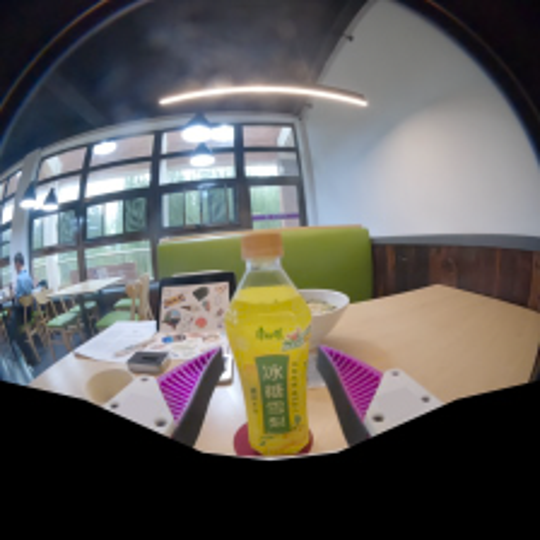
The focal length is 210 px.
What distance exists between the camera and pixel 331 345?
0.407 metres

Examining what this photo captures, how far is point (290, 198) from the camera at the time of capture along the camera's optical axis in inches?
124.41

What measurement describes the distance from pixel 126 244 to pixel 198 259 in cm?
223.0

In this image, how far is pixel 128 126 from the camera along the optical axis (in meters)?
2.040

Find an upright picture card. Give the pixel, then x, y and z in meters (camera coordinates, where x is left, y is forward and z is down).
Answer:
(194, 307), at (0.221, 0.569, 0.110)

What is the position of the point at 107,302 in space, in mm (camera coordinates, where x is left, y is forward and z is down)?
(2162, 2110, 444)

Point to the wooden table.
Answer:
[447, 338]

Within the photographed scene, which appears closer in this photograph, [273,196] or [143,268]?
[143,268]

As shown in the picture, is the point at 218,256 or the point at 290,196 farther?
the point at 290,196

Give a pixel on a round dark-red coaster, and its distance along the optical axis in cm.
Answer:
(242, 442), 17.7 cm

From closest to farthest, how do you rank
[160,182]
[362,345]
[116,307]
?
[362,345], [116,307], [160,182]

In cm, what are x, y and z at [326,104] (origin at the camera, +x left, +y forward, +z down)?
(-66.2, 187.0, -196.3)

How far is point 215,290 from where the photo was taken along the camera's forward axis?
0.602 m

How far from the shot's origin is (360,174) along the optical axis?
165.0cm

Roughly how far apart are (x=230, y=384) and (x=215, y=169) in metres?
3.147

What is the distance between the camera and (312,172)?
285.0cm

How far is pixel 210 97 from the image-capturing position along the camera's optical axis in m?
2.224

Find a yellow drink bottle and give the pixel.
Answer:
(273, 350)

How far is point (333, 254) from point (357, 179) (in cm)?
96.1

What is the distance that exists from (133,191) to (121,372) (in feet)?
10.499

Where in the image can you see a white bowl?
[324, 309]

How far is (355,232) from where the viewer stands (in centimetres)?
125.7
